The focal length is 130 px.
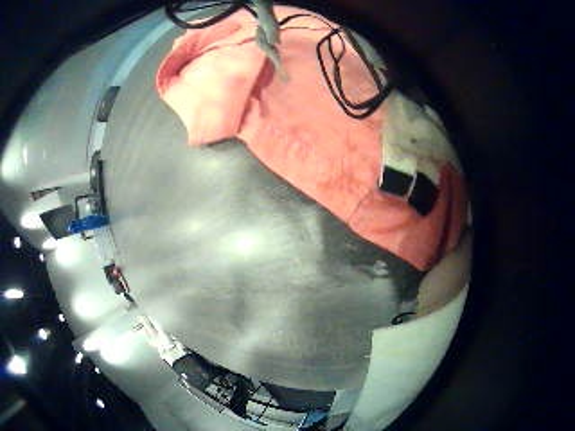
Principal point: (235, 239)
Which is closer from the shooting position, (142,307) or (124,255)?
(124,255)

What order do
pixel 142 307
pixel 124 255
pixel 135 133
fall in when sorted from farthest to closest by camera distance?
pixel 142 307
pixel 124 255
pixel 135 133

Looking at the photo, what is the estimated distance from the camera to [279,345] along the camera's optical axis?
133 millimetres

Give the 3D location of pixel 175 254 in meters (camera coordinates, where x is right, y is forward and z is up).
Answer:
(-0.091, 0.197, -0.023)

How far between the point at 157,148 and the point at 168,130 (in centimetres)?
3.5

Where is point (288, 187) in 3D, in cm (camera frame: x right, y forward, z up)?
(3.9, 8.8, 3.7)

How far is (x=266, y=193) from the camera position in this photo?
0.098 meters

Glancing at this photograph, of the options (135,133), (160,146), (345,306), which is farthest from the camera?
(135,133)

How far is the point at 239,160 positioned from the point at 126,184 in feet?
1.075

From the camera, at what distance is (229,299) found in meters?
0.155

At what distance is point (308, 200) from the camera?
0.083m

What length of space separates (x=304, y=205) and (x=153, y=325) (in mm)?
3209

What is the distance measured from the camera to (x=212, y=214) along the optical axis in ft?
0.436

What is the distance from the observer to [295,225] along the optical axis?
92mm

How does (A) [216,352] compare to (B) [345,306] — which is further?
(A) [216,352]

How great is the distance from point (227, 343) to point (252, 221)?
0.218 meters

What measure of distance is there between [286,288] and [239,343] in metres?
0.142

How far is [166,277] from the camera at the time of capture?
9.70 inches

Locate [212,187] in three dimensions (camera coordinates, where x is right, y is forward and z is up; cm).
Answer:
(-2.0, 12.4, 5.0)

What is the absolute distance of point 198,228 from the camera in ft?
0.495

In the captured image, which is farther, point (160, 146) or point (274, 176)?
point (160, 146)

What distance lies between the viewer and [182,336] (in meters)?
0.335

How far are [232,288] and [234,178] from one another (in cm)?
11.4
